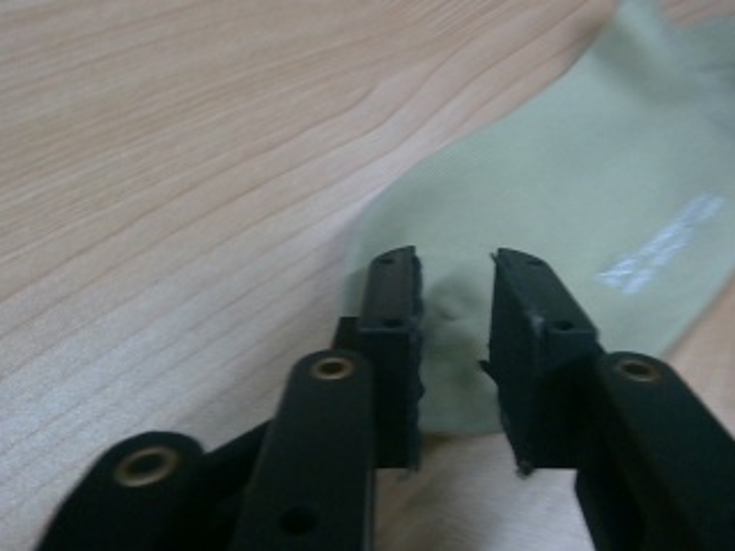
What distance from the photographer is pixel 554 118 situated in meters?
0.143

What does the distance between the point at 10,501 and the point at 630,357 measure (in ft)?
0.367

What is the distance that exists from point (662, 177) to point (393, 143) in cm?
7.7

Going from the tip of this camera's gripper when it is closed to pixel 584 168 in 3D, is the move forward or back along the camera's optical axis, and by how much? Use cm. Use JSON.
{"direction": "forward", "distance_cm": 2.1}

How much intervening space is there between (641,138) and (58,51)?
0.170m

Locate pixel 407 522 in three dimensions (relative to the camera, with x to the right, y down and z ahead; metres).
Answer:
(0.008, 0.050, 0.099)

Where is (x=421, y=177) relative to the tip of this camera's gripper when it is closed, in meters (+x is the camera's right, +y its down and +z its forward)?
(-0.005, -0.032, 0.014)

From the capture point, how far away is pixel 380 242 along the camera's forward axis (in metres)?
0.113

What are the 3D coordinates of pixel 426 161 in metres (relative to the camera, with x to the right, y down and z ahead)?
(0.016, -0.030, 0.132)

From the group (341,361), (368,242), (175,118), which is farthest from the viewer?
(175,118)

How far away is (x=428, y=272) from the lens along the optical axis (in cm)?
10.7

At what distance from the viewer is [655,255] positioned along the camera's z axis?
0.119 meters

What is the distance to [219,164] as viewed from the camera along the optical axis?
13.5 centimetres

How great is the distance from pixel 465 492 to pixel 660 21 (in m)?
0.166

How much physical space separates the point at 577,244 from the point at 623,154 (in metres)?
0.041

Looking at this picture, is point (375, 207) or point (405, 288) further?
point (375, 207)

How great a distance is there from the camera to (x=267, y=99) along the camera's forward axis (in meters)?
0.146

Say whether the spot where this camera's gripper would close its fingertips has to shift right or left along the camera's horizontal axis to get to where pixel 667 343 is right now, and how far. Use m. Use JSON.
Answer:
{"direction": "right", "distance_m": 0.050}

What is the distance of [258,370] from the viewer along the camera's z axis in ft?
0.365

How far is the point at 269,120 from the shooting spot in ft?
0.468

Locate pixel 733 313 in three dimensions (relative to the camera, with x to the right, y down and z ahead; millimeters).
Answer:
(99, 10, 126)

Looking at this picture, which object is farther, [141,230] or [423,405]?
[141,230]

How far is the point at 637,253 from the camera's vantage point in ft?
0.387

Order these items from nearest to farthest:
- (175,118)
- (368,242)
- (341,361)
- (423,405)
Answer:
(341,361) → (423,405) → (368,242) → (175,118)

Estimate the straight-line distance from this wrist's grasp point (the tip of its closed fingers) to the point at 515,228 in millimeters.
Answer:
26

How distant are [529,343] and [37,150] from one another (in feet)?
0.424

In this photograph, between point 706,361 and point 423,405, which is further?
point 706,361
